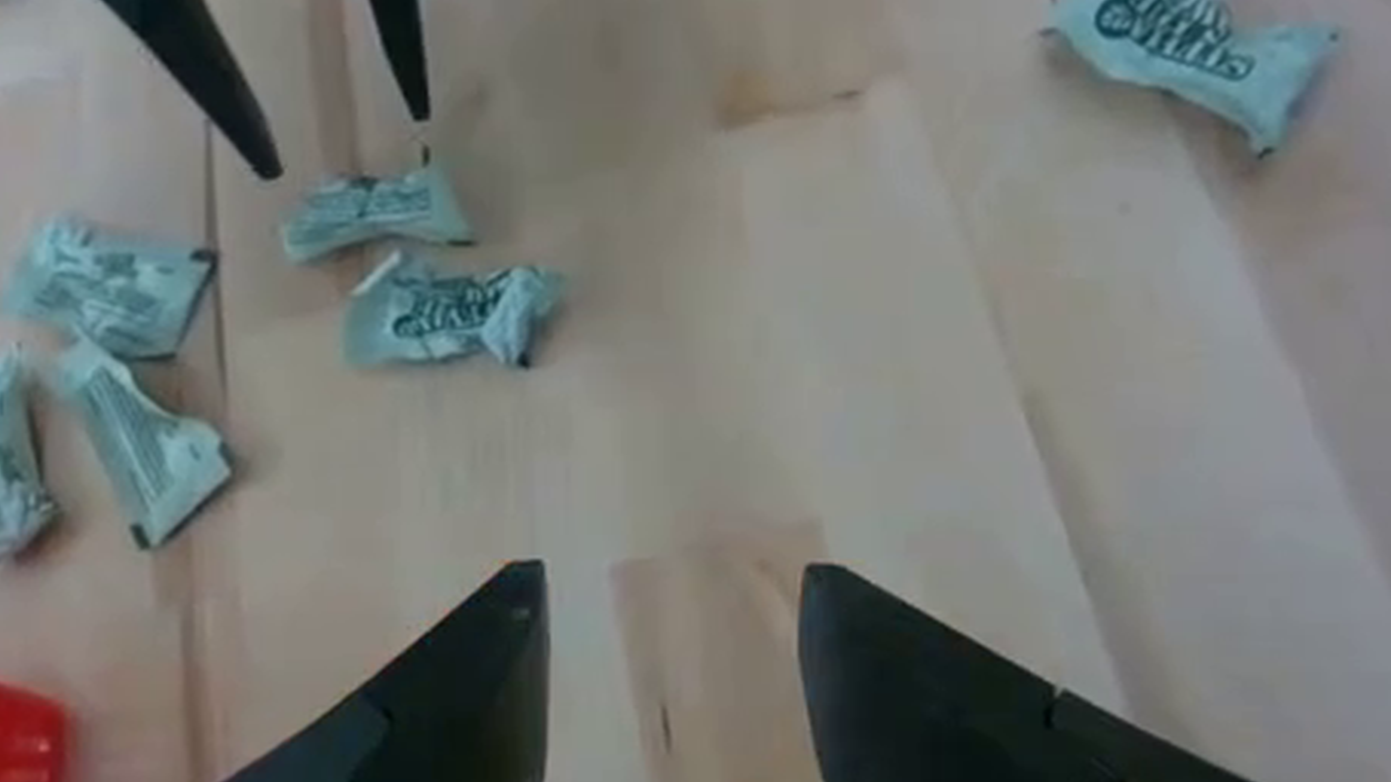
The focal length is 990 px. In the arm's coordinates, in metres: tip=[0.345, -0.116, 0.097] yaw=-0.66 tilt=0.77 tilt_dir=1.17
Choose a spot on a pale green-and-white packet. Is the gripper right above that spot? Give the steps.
Pale green-and-white packet: at (160, 450)
Going straight down, the gripper lands at: (753, 703)
Gap right in the picture ≈ -0.137 m
Gap up in the picture ≈ 0.063 m
Picture right, in the arm's axes = (cos(yaw), sin(yaw)) = (cos(-0.66), sin(-0.66)) = (0.790, -0.613)
Picture up, in the arm's axes = (-sin(yaw), cos(yaw)) = (0.613, 0.790)
Move = gap right × picture right + gap up × picture up = -0.137 × (0.790, -0.613) + 0.063 × (0.613, 0.790) = (-0.070, 0.134) m
Target = tip + move = (0.345, -0.116) + (-0.070, 0.134) = (0.275, 0.018) m
Length of the move = √((-0.070)² + 0.134²) = 0.151 m
Lined up (within 0.02 m)? 0.151 ≥ 0.02, so no
